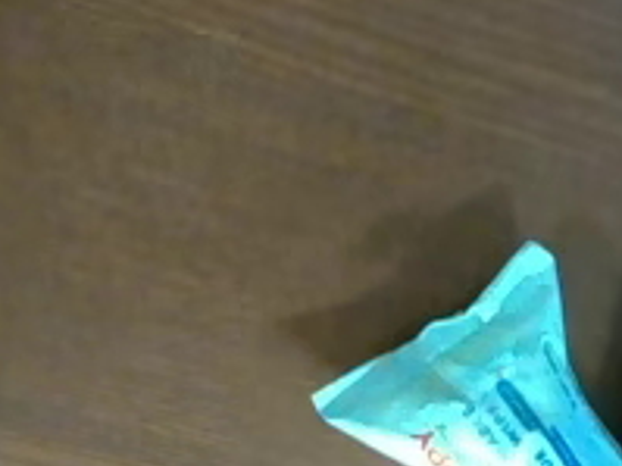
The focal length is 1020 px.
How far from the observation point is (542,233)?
345mm

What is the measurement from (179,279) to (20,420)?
73mm

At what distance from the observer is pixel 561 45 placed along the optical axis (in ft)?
1.13

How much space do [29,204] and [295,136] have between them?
0.302 ft

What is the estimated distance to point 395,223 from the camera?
1.127 ft

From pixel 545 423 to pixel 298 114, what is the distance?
12.7cm

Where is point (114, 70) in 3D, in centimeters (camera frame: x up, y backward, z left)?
(5.3, -34.2, 6.6)

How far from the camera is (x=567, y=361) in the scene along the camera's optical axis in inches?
12.70

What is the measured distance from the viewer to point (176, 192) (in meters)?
0.34

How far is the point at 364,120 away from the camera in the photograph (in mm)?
344

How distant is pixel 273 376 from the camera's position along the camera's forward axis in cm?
34.1

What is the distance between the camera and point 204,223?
342 mm

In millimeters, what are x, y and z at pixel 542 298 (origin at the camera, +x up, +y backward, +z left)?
(-21, -324, -72)

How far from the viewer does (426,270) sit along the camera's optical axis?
34.3cm

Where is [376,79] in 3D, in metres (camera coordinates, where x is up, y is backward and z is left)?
(0.049, -0.344, -0.021)
